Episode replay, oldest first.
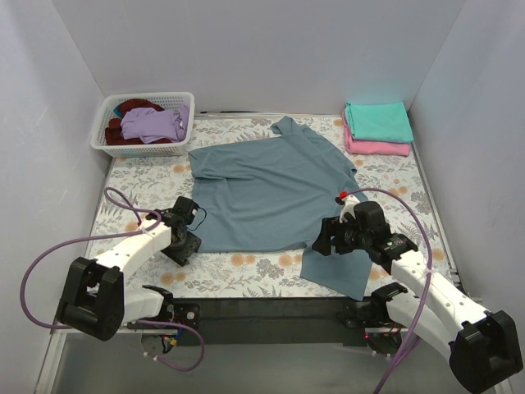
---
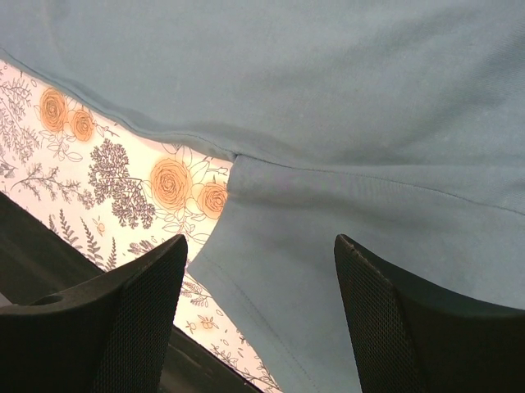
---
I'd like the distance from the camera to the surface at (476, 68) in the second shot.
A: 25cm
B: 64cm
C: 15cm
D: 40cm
C
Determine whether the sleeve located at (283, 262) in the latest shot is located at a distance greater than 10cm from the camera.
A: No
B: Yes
B
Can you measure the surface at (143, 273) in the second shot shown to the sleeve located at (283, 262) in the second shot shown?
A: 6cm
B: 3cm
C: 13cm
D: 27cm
C
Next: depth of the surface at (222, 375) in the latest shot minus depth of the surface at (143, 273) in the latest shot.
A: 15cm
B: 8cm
A
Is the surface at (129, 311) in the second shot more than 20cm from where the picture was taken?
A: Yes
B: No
B
